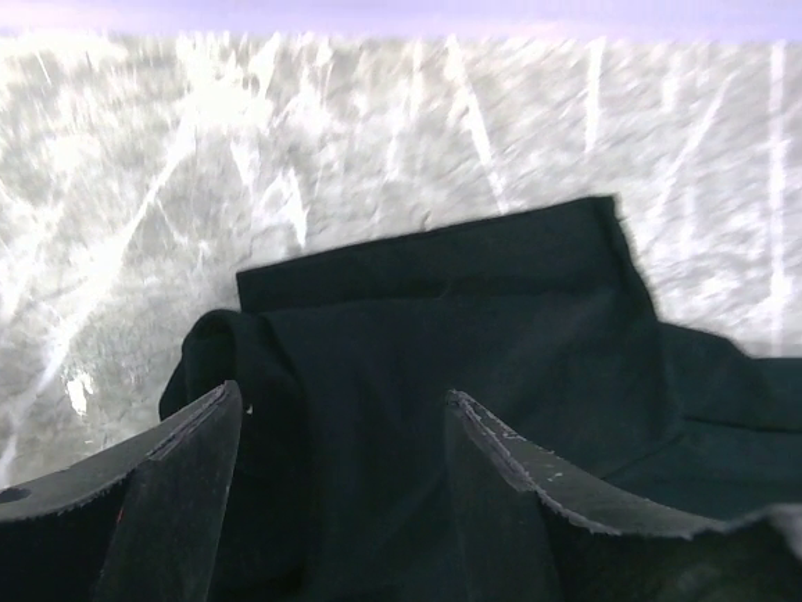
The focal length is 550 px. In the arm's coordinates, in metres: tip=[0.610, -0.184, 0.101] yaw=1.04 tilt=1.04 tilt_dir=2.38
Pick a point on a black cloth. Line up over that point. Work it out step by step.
Black cloth: at (523, 311)
Going straight down, the gripper lands at: (297, 399)
Offset right in the image: about 0.112 m
Offset up in the image: about 0.042 m
Image right, in the arm's axes = (cos(yaw), sin(yaw)) = (cos(1.04), sin(1.04)) = (0.506, 0.862)
Image up, in the arm's axes = (-sin(yaw), cos(yaw)) = (-0.862, 0.506)
Move = offset right * image right + offset up * image up = 0.112 * (0.506, 0.862) + 0.042 * (-0.862, 0.506) = (0.020, 0.118) m
New position = tip + move = (0.610, -0.184) + (0.020, 0.118) = (0.630, -0.066) m
Length of the move = sqrt(0.020^2 + 0.118^2) = 0.120 m
Lined up already (within 0.02 m)? 0.120 >= 0.02, so no
